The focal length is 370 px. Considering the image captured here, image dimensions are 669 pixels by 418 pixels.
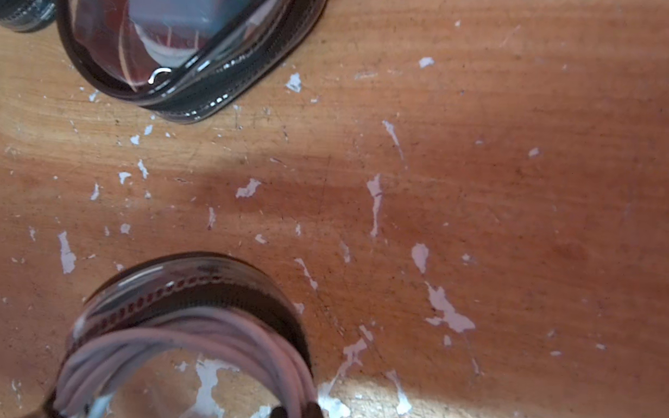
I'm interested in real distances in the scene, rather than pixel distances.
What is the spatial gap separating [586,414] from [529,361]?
0.84 inches

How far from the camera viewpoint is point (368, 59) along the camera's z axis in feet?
0.474

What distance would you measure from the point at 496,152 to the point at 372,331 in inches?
2.94

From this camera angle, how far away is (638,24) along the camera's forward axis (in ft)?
0.420

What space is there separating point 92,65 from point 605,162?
0.180m

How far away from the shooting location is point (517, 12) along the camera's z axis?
0.443 feet

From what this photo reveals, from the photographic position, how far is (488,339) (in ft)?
0.432

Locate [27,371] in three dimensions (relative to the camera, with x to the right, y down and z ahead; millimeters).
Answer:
(-159, 78, 171)

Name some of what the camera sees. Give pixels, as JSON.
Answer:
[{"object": "coiled white cable", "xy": [183, 345]}]

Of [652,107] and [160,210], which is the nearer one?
[652,107]

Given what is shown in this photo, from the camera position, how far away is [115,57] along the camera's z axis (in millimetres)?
128

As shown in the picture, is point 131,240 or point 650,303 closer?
point 650,303

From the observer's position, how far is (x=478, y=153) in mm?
135

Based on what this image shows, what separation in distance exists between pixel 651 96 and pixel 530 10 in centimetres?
4.5

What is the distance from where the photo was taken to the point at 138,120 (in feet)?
0.539

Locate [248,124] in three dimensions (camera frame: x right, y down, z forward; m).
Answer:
(-0.037, -0.033, 0.153)

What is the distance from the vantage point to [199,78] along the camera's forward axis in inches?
4.96

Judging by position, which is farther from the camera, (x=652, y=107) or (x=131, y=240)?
(x=131, y=240)
